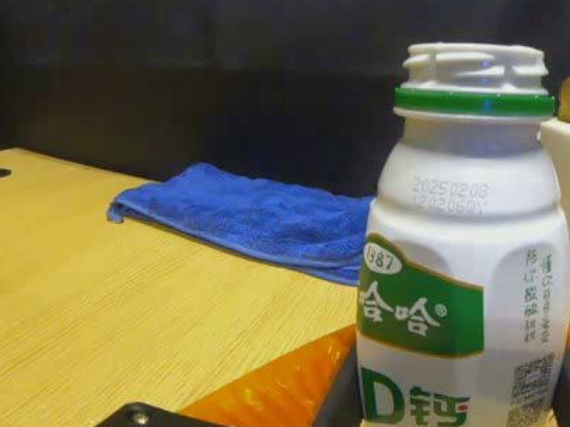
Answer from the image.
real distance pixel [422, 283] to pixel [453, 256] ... 10 mm
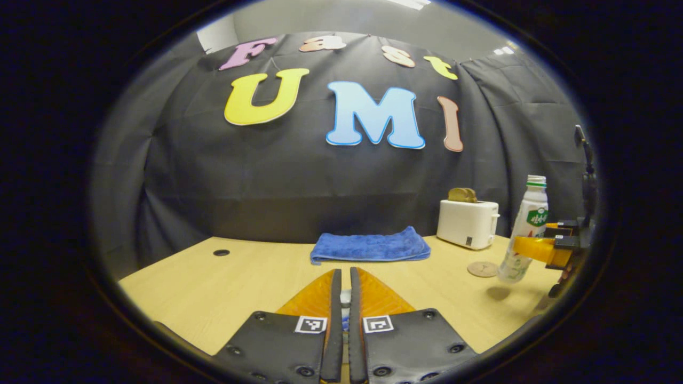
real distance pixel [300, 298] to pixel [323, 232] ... 532 mm
